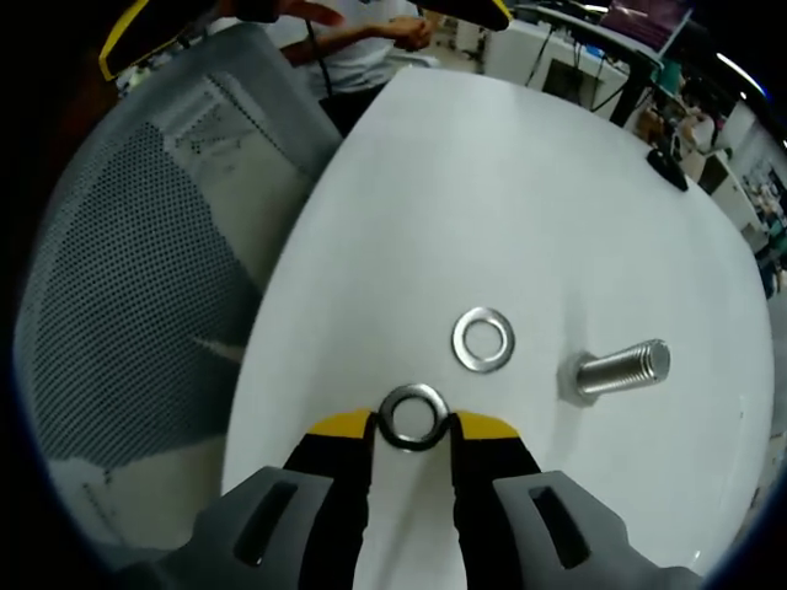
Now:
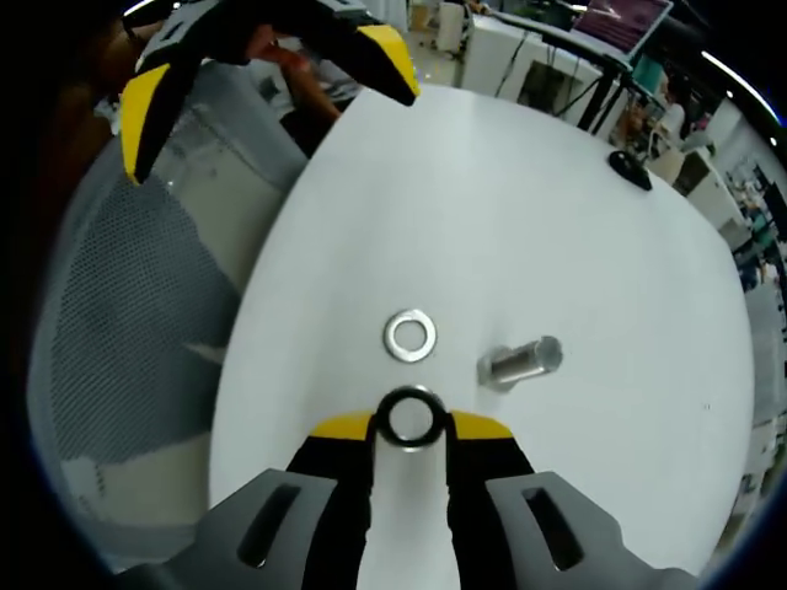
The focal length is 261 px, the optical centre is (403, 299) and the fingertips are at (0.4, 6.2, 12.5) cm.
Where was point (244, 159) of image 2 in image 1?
[270, 138]
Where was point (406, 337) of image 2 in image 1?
[479, 342]
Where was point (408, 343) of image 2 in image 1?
[482, 349]
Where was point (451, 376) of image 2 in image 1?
[530, 388]
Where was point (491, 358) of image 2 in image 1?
[574, 365]
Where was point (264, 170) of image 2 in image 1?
[293, 152]
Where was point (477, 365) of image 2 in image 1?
[558, 374]
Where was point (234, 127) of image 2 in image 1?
[260, 97]
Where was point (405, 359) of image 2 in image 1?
[474, 367]
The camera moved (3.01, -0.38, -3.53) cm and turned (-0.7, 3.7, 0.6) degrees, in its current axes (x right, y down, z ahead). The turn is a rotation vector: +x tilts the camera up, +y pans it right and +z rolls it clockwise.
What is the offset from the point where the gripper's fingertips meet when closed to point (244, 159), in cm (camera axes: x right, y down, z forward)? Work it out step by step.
In image 1: (270, 138)
Lens distortion: too large to triangulate
Depth by eye: about 18.9 cm
Right of the camera: about -15.4 cm
Down from the camera: about -13.5 cm
Offset = (right, down, depth) - fingertips = (-15.4, -13.5, 18.9) - (0.4, 6.2, 12.5) = (-15.8, -19.7, 6.4) cm
Between the fingers? no
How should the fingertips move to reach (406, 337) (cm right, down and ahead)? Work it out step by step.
In image 1: (479, 342)
Lens distortion: small
With the camera's turn undone = (479, 342) rotated by (0.7, -3.7, -0.6) degrees = (461, 337)
Disparity in x = 461 - 406 = 55 px
Pixels from centre = 461 - 403 = 58 px
Depth = (focal length * move right - pixels from centre * move ahead) / disparity = (261 * 3.01 - 58 * (-3.53)) / 55 = (785.61 - (-204.74)) / 55 = 990.35 / 55 = 18.0 cm
Right of the camera = (x - centre x) * depth / focal length = (406 - 403) * 18.0 / 261 = 0.2 cm
Down from the camera = (y - centre y) * depth / focal length = (337 - 299) * 18.0 / 261 = 2.6 cm
Offset = (right, down, depth) - fingertips = (0.2, 2.6, 18.0) - (0.4, 6.2, 12.5) = (-0.2, -3.6, 5.5) cm
Between the fingers? no
